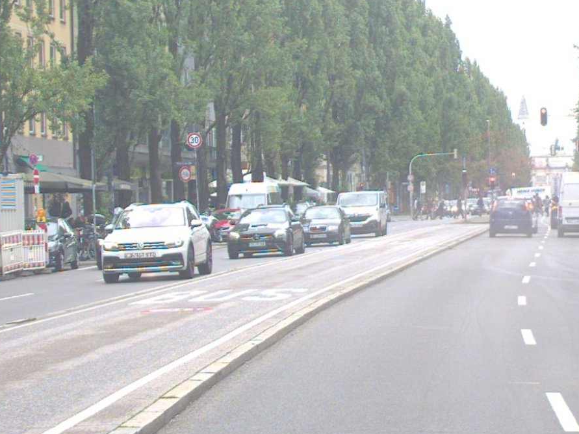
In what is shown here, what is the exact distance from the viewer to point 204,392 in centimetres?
1651

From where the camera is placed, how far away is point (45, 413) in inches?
598

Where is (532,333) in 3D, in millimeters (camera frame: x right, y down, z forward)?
(2733, 1306, 24938)

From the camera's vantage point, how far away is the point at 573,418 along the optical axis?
50.5ft

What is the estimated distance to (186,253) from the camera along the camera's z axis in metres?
46.4

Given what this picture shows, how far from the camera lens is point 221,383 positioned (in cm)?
1752

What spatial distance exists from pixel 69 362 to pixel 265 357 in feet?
7.10

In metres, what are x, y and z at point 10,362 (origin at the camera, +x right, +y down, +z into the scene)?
(-2.50, 1.30, 19.97)

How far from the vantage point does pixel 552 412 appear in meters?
15.9

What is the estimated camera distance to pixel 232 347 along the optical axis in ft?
70.3

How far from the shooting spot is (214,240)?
154 feet

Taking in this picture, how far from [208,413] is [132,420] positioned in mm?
1468

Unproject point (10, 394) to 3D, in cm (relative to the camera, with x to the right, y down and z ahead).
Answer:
(-211, 133, 1692)

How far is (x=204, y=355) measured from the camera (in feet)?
66.8
